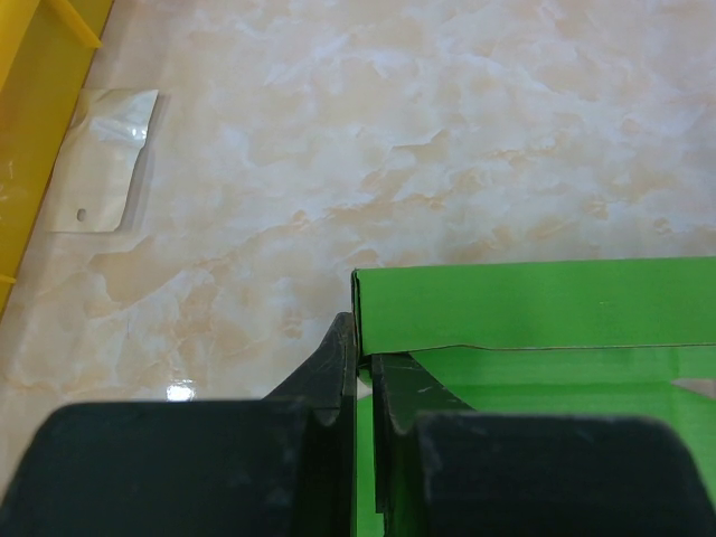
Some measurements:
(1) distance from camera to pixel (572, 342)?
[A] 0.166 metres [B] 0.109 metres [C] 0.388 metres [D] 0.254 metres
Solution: B
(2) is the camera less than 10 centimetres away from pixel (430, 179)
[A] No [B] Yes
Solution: A
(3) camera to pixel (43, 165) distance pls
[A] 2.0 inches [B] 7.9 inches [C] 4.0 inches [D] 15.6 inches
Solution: B
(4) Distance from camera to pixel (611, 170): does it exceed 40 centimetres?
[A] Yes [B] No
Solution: B
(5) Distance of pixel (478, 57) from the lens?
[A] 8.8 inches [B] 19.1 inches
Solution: A
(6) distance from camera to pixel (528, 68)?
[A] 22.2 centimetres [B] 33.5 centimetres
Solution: A
